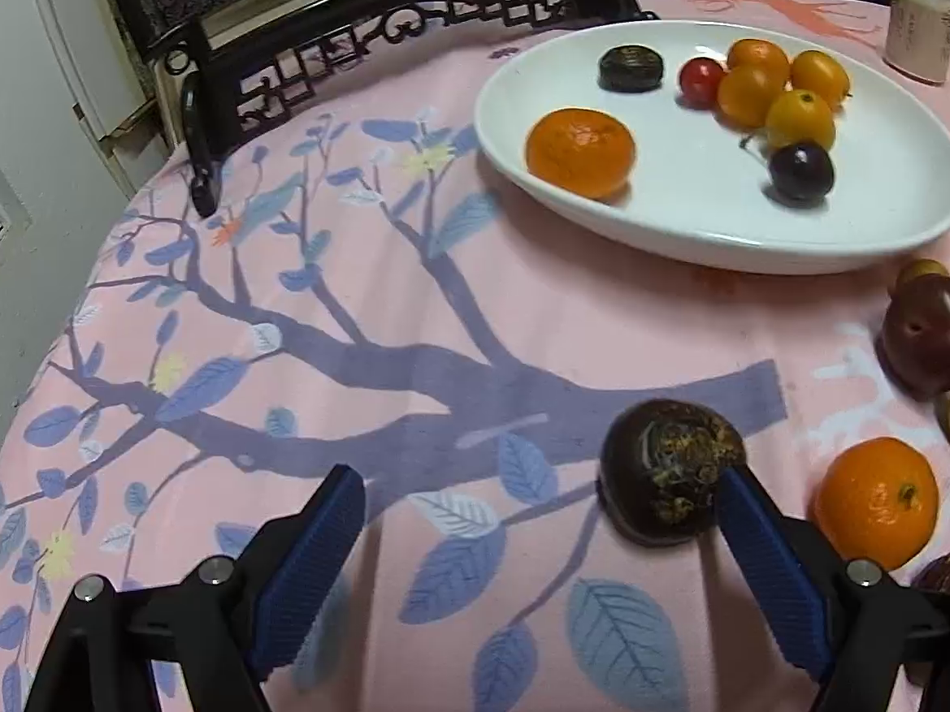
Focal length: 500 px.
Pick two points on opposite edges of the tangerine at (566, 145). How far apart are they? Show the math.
True size: about 4.5 cm
Edges: (528, 133), (632, 168)
Size in pixels = sqrt((632 - 528)^2 + (168 - 133)^2) = 110 px
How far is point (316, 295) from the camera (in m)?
0.210
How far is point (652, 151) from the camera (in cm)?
23.4
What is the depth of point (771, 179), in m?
0.211
